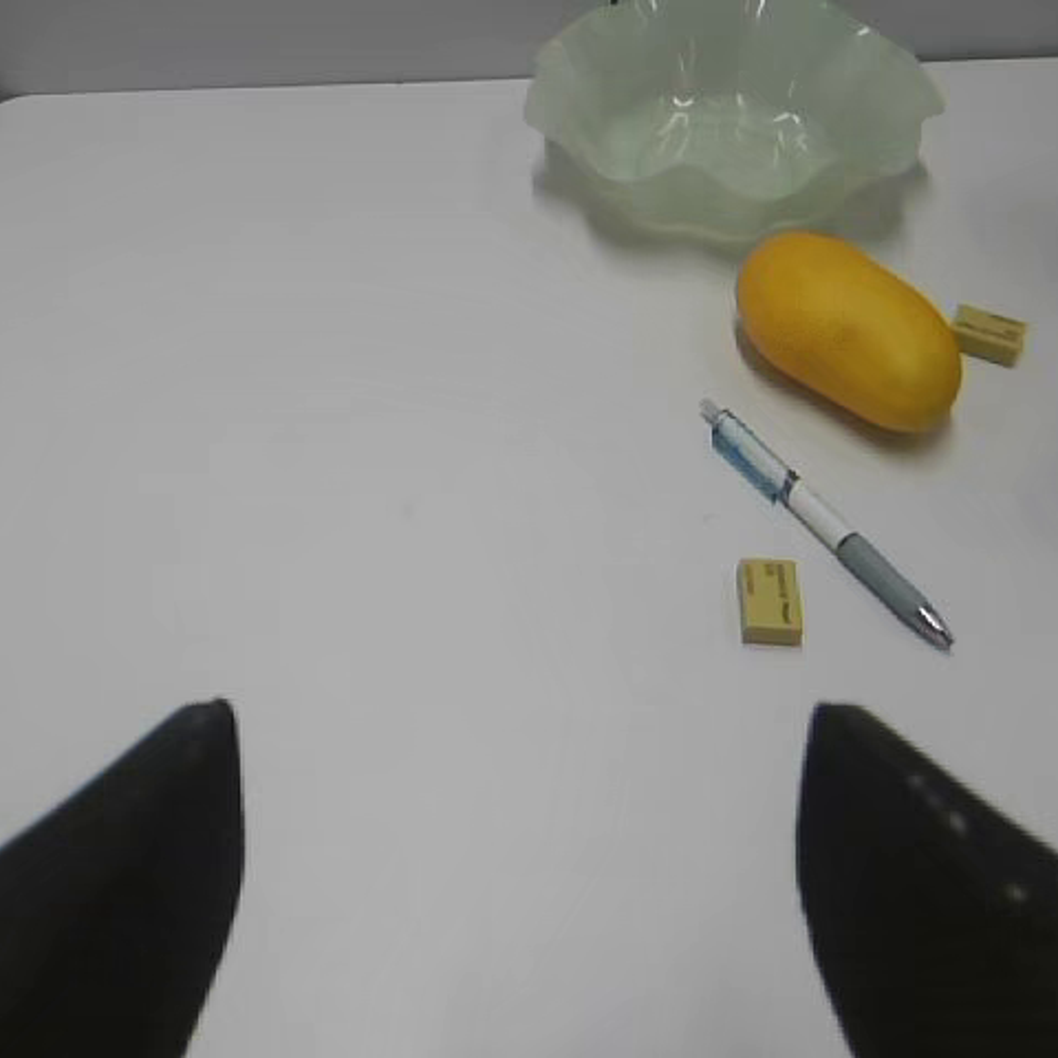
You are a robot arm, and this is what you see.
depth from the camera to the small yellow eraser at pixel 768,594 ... 41 centimeters.
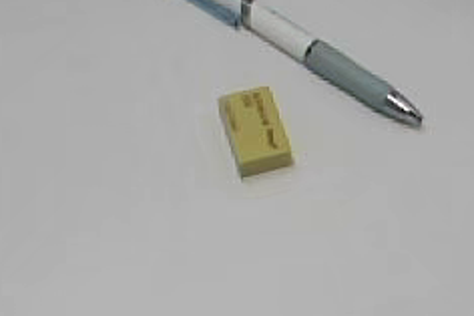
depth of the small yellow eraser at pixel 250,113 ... 38 centimeters.
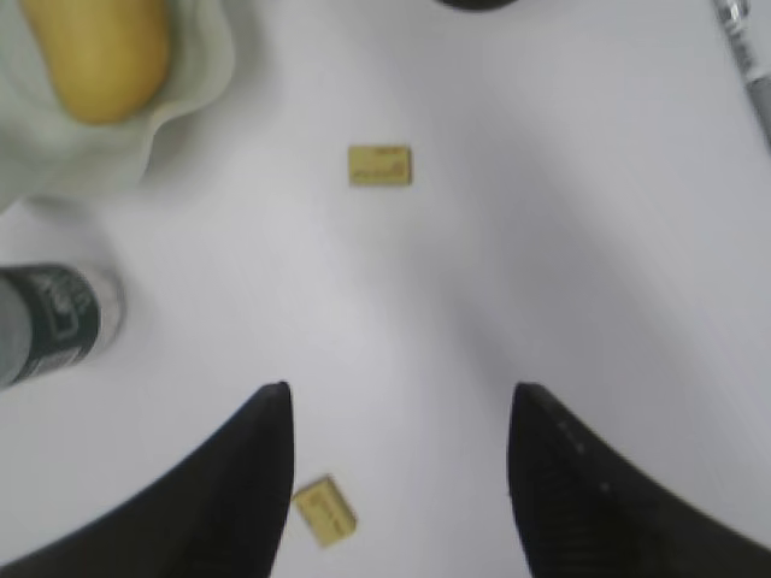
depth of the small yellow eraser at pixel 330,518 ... 32 centimeters.
